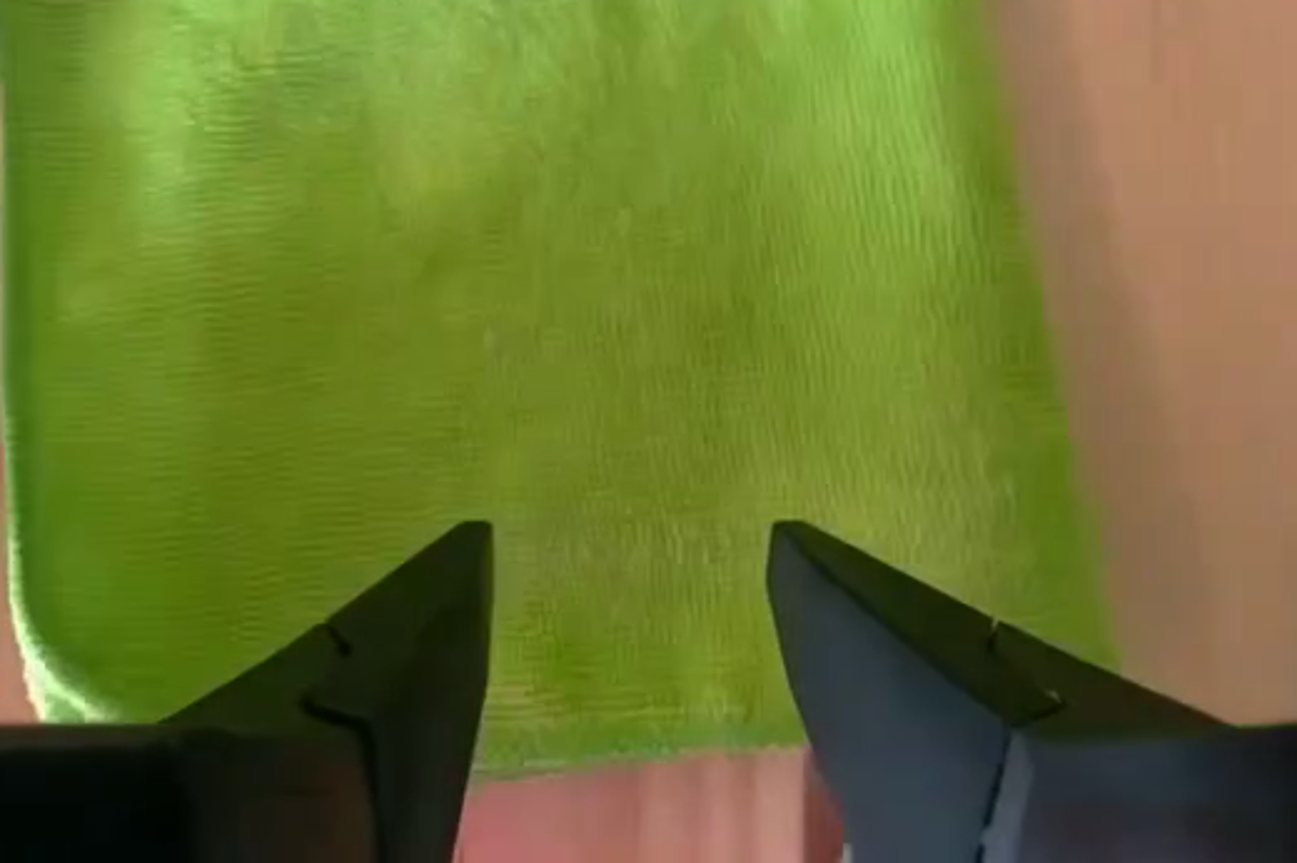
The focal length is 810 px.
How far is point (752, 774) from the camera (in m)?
0.145
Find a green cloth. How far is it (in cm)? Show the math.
Location: (512, 340)
Opposite edges: (3, 370), (1053, 370)
Apparent size = 1053 − 3 = 1050 px
Actual size ≈ 20.6 cm
Distance from the camera = focal length × actual size ÷ apparent size = 810 × 20.6 ÷ 1050 = 15.9 cm
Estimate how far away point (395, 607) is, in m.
0.077
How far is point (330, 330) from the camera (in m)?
0.161
